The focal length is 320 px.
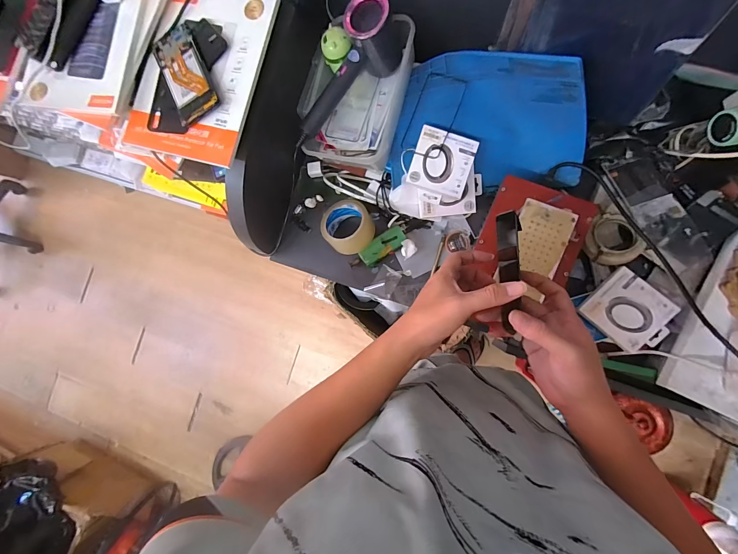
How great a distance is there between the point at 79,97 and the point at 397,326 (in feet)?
1.933

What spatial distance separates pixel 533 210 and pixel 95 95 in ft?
2.286

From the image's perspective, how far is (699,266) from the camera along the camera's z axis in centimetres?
53.7

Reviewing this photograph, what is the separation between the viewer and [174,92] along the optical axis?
489mm

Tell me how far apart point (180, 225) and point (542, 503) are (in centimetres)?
173.2

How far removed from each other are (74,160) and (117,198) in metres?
0.242

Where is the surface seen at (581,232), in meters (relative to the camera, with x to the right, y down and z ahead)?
(0.361, -0.075, 0.553)

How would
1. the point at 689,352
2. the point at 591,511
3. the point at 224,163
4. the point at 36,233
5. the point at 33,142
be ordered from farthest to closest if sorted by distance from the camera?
the point at 36,233
the point at 33,142
the point at 689,352
the point at 224,163
the point at 591,511

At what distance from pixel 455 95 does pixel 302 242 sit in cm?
41.2

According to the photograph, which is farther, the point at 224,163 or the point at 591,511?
the point at 224,163

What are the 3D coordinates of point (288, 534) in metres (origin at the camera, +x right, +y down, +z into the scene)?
(-0.051, 0.164, 0.207)

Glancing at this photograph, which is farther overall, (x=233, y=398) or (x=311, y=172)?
(x=233, y=398)

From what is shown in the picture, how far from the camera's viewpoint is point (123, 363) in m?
1.615

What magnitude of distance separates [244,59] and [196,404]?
5.100 ft

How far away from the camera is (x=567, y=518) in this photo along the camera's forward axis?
230 millimetres

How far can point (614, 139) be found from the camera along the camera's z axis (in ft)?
1.935

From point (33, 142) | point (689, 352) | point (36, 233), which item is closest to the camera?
point (689, 352)

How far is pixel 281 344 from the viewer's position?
1.500m

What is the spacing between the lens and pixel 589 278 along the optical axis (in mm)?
608

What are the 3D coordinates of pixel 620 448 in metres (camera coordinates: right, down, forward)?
(0.252, 0.172, 0.325)

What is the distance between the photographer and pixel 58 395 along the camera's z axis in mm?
1643

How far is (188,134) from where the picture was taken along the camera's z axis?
1.623ft

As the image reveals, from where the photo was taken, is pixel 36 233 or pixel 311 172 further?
pixel 36 233
